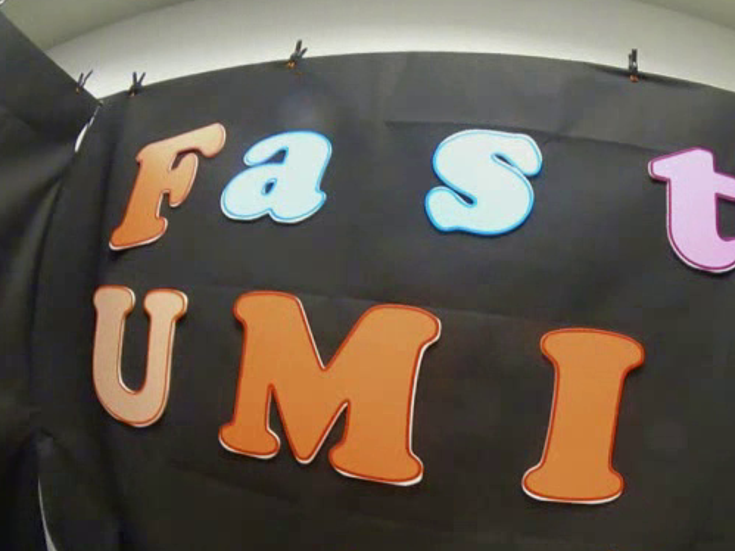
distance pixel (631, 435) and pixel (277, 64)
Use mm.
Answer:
1145 millimetres or so.
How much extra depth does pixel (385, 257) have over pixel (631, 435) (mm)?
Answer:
About 198 millimetres further away.
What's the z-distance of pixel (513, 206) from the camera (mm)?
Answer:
Around 758 millimetres.
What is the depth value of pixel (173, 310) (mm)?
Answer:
Depth: 856 millimetres.
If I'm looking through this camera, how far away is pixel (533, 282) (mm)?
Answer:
Looks like 701 millimetres.
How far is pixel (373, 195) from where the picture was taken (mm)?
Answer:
It's 827 millimetres away.
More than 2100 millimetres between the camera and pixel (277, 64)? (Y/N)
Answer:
N.
